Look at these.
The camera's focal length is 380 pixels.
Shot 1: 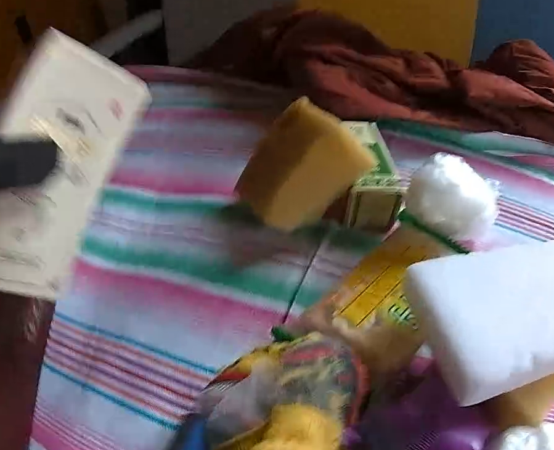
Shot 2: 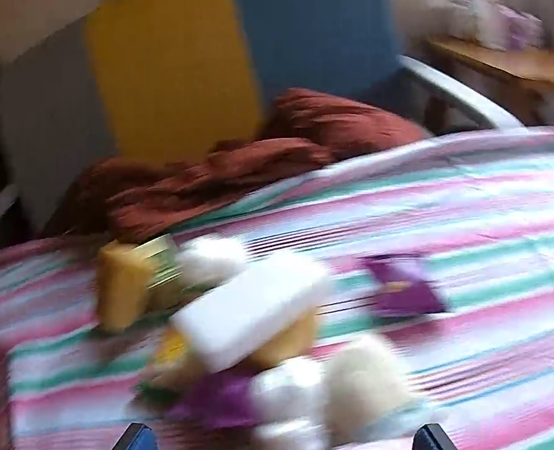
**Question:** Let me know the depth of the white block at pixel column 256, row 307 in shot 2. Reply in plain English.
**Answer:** Estimated at 0.230 m.

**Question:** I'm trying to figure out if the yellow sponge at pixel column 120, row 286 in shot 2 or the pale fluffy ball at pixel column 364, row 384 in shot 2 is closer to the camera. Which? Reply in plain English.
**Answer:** The pale fluffy ball is nearer the lens.

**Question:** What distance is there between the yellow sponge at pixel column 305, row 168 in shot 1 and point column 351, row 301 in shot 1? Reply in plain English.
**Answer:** Approximately 0.069 m.

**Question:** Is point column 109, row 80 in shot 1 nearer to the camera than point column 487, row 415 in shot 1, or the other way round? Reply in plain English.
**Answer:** Point column 487, row 415 in shot 1 is in front.

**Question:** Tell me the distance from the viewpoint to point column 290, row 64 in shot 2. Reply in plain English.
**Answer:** Roughly 0.880 m.

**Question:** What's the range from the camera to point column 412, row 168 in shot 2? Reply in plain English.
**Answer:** Approximately 0.441 m.

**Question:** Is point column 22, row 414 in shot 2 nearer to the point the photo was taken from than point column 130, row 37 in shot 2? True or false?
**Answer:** true

